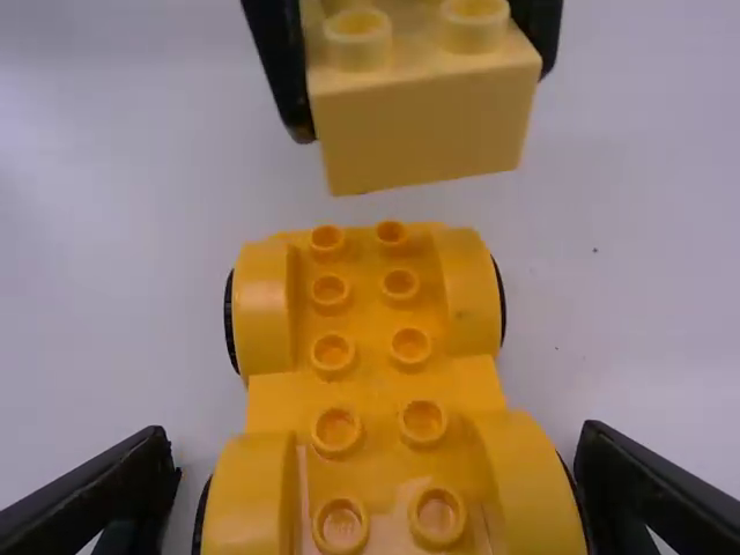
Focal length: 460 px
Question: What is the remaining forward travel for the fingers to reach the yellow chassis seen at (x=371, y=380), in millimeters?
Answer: Around 5 mm to go.

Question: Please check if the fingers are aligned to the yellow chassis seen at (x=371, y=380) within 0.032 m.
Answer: yes

